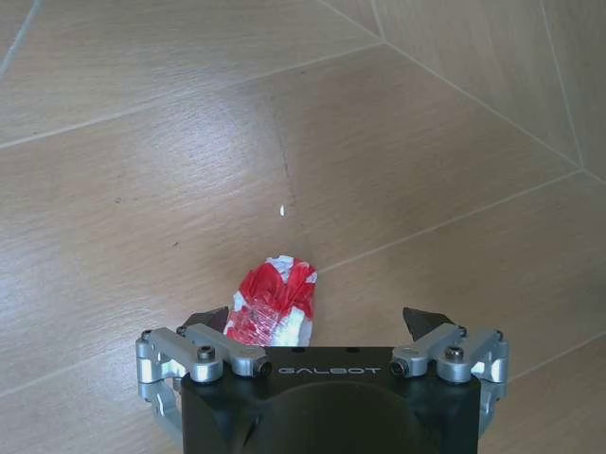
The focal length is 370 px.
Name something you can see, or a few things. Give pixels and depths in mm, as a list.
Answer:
- floor [397, 123]: 277 mm

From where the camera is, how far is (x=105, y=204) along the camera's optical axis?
240mm

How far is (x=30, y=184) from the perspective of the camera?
0.232 m

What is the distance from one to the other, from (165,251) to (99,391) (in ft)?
0.334

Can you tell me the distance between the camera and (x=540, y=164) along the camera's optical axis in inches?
11.84

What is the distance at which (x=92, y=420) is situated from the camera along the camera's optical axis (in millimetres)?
243

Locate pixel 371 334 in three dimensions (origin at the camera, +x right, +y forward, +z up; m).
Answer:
(0.055, 0.277, -0.079)

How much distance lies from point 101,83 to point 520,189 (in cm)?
31.9

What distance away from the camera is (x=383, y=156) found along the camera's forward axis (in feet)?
0.905

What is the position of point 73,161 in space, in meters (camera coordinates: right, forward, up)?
(-0.144, 0.236, 0.044)

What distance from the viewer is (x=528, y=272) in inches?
11.86

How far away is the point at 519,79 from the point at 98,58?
1.024 ft

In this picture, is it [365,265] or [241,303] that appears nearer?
[241,303]

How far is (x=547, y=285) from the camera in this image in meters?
0.305

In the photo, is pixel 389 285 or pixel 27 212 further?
pixel 389 285

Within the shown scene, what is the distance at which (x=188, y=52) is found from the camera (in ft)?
0.811

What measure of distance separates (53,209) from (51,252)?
2.7 cm

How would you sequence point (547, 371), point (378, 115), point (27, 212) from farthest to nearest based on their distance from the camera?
point (547, 371) > point (378, 115) > point (27, 212)
